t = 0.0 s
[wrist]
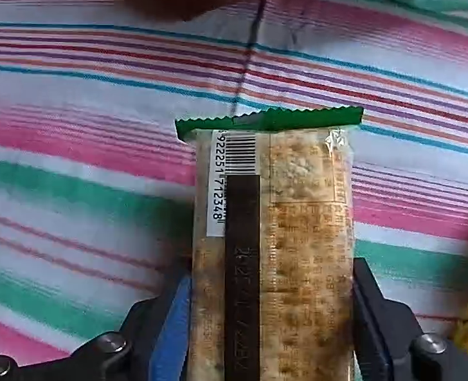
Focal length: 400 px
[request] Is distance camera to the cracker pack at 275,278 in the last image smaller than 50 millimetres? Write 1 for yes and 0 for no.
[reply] 0
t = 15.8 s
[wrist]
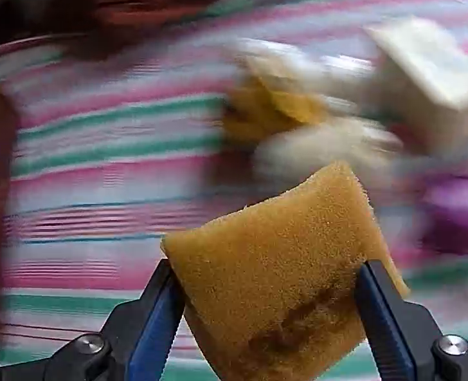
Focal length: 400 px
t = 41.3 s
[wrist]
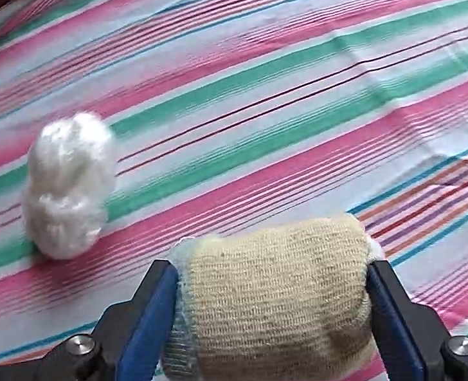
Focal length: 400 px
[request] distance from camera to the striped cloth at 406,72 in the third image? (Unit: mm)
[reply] 215 millimetres from the camera.
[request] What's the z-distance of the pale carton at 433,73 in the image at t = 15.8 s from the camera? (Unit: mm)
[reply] The pale carton at 433,73 in the image at t = 15.8 s sits about 256 millimetres away.
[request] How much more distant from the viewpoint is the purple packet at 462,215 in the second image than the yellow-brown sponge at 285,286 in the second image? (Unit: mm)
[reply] Around 110 millimetres, I think.
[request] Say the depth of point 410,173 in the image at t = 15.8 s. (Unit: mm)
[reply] About 273 millimetres from the camera.
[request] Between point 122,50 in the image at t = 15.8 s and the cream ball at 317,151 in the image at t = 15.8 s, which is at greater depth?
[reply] My answer is point 122,50 in the image at t = 15.8 s.
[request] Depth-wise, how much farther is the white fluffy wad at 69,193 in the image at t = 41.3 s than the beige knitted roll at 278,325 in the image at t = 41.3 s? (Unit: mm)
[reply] 61 millimetres, approximately.
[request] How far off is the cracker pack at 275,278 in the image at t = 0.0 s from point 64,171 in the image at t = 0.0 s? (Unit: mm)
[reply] I'd say 102 millimetres.
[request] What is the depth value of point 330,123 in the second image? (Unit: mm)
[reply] Its depth is about 267 millimetres.
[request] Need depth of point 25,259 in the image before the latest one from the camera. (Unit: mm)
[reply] 315 millimetres, roughly.
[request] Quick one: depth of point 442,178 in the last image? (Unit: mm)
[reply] Roughly 182 millimetres from the viewpoint.
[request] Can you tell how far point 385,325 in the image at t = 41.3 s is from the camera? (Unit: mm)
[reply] Looks like 96 millimetres.
